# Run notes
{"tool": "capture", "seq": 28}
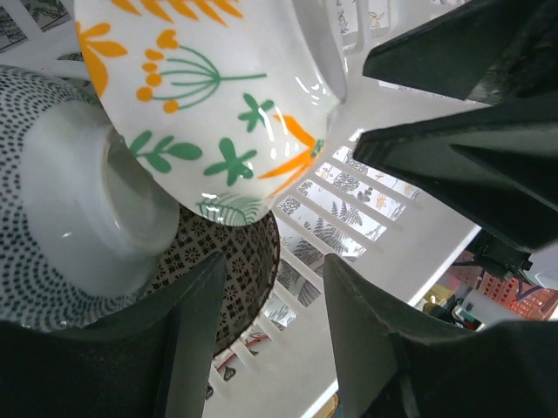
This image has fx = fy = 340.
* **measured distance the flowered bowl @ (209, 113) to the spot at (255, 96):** 16 mm
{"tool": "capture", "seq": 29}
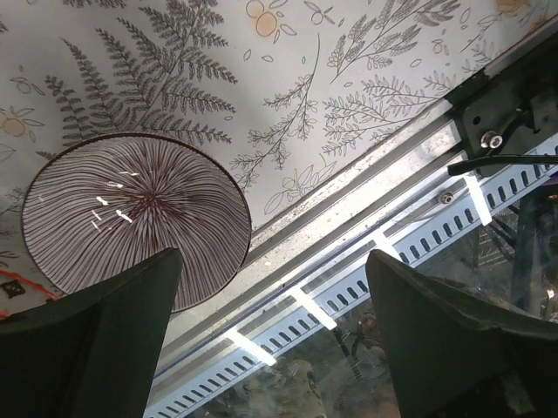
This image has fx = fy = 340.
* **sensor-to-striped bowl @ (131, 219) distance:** 219 mm
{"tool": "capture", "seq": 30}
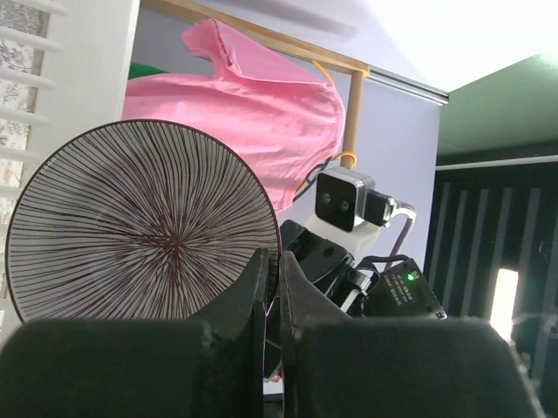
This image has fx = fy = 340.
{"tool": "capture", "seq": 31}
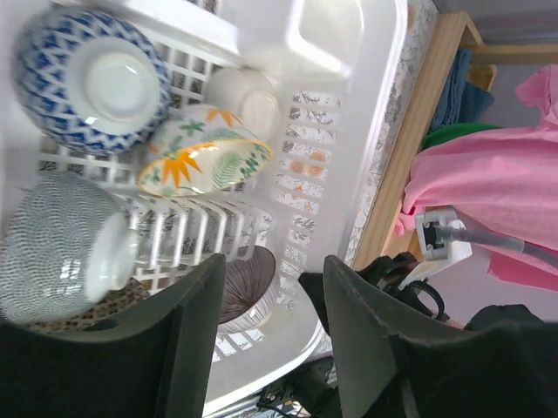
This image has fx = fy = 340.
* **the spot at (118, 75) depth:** 200 mm
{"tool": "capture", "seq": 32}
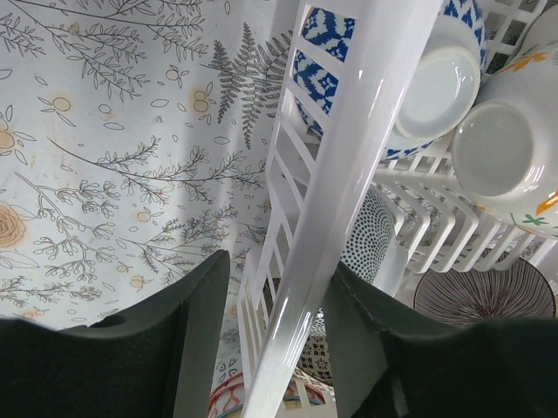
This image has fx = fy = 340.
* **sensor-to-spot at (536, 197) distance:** 181 mm
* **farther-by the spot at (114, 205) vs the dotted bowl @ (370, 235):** 54 mm
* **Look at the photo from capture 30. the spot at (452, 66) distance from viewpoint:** 804 mm
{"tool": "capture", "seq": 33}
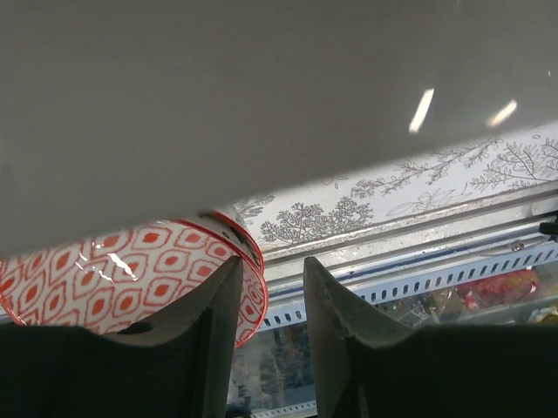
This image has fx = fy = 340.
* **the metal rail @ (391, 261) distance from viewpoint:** 302 mm
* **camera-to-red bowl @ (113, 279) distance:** 200 mm
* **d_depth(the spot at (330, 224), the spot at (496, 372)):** 221 mm
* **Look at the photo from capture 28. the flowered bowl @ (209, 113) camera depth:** 106 mm
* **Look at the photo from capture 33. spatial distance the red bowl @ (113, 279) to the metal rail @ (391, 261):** 224 mm
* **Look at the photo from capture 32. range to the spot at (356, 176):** 93 mm
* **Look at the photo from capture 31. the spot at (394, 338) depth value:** 57 mm
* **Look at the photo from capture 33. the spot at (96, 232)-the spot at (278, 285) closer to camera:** the spot at (96, 232)
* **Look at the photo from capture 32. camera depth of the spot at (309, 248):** 107 mm
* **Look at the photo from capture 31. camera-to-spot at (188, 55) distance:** 282 mm
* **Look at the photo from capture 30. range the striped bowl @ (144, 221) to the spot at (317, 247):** 125 mm
